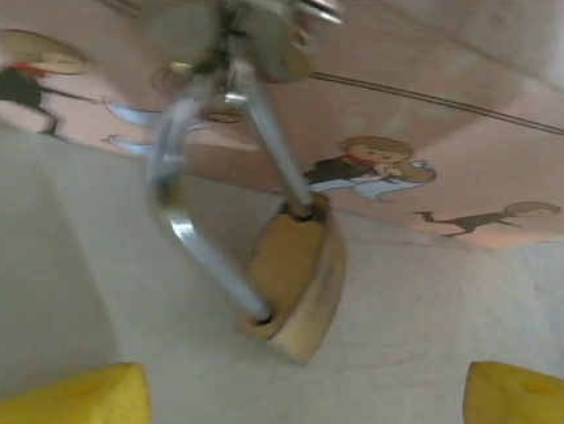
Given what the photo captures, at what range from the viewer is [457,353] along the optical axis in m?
0.139

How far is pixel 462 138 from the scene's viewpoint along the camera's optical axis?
8.5 cm

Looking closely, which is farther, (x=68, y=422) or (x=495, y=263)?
(x=495, y=263)

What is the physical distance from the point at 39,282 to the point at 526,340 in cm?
13.4

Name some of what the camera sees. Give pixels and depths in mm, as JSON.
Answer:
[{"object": "tin", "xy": [518, 66], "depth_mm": 65}, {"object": "padlock", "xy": [299, 282], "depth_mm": 93}, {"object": "polished steel shackle", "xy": [172, 210], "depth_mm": 59}]

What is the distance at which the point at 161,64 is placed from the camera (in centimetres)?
7.3

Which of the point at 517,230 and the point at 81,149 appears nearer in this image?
the point at 81,149

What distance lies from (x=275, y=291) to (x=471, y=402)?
0.040 meters

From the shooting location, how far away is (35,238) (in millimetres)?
99

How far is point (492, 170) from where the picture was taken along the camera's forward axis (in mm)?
98

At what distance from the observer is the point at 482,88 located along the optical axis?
0.070 metres

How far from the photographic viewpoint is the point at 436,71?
0.067 metres

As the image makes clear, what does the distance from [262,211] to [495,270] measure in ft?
0.257

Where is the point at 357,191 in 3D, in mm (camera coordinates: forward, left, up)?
(115, -17, 5)

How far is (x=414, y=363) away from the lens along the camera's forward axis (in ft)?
0.432

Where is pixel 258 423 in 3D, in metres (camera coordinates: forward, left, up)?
(0.109, 0.005, -0.044)

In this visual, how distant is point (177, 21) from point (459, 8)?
0.107 feet

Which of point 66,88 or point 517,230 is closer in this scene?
point 66,88
